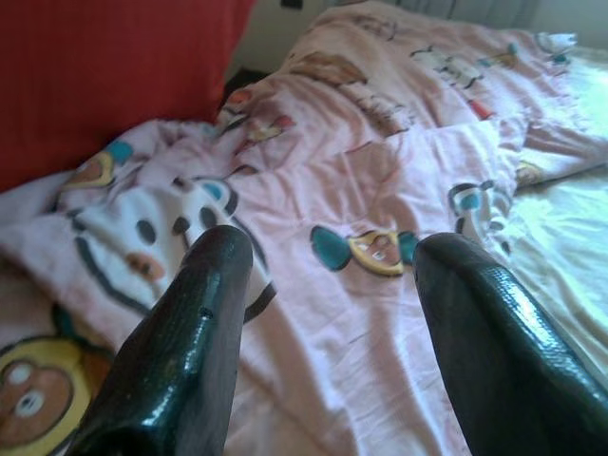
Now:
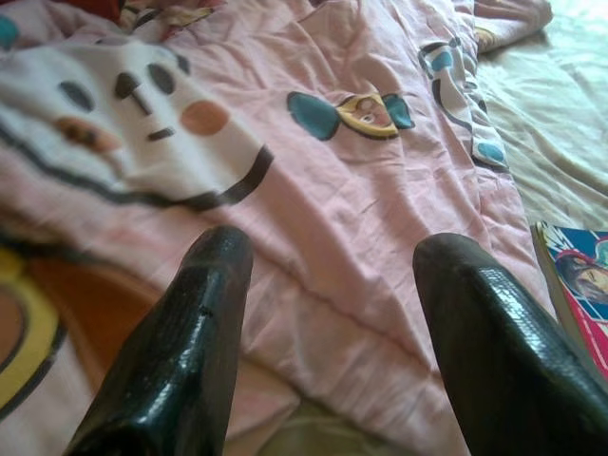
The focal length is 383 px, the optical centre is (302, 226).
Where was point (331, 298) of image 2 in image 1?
[297, 418]
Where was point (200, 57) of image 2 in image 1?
[252, 187]
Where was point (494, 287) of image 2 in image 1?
on the gripper
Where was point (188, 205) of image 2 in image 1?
hidden
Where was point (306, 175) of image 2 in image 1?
[307, 304]
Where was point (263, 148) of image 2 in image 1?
[270, 285]
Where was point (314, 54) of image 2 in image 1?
[350, 187]
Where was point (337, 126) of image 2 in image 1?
[348, 261]
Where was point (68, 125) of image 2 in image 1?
[133, 259]
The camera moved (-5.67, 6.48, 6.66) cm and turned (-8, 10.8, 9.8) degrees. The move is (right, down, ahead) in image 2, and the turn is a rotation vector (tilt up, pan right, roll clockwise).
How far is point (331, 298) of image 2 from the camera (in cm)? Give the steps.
Match in image 1: (297, 418)
Lens distortion: small
Corrected for the turn = (297, 418) rotated by (8, -10.8, -9.8) degrees = (254, 361)
Disparity in x = 254 - 331 = -77 px
Pixels from centre = 254 - 302 = -48 px
Depth = (focal length × move right - pixels from centre × move ahead) / disparity = (383 × (-5.67) - (-48) × 6.66) / (-77) = (-2171.61 - (-319.68)) / (-77) = -1851.93 / (-77) = 24.1 cm
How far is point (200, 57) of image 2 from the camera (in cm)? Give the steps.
Match in image 1: (252, 187)
Lens distortion: small
Corrected for the turn = (252, 187) rotated by (8, -10.8, -9.8) degrees = (163, 145)
Disparity in y = 145 - 57 = 88 px
Pixels from centre = 145 - 226 = -81 px
Depth = (focal length × move down - pixels from centre × move ahead) / disparity = (383 × 6.48 - (-81) × 6.66) / 88 = (2481.84 - (-539.46)) / 88 = 3021.3 / 88 = 34.3 cm
